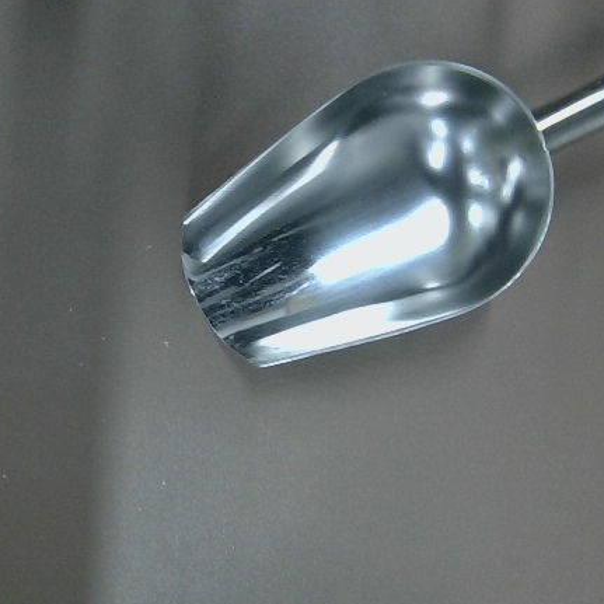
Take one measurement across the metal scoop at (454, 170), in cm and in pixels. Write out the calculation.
Physical size ~ 9.1 cm
Endpoints: (391, 69), (519, 274)
Size in the image = sqrt((519 - 391)**2 + (274 - 69)**2) = 242 px
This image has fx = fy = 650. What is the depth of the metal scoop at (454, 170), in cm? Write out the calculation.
Distance = focal length * physical size / size in the image = 650 * 9.1 / 242 = 24.4 cm
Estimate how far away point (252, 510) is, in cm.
29.2
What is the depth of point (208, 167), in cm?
27.6
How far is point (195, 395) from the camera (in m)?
0.285
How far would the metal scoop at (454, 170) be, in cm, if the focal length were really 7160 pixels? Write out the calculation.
Distance = focal length * physical size / size in the image = 7160 * 9.1 / 242 = 269.2 cm
